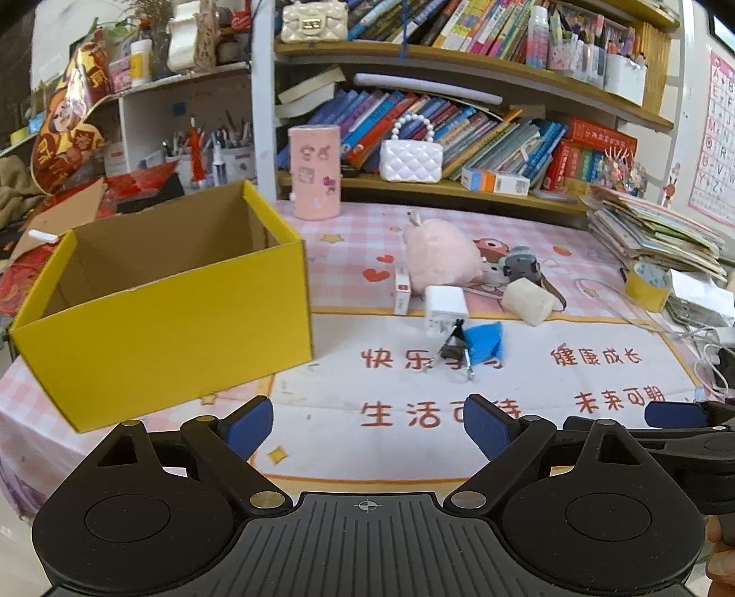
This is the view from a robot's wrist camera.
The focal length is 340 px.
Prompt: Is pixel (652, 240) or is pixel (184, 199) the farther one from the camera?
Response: pixel (652, 240)

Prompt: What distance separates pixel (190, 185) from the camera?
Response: ~73.7 cm

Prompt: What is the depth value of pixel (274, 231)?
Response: ~28.3 cm

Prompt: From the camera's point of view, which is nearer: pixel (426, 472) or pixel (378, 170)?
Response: pixel (426, 472)

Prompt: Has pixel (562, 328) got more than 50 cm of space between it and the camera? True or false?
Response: false

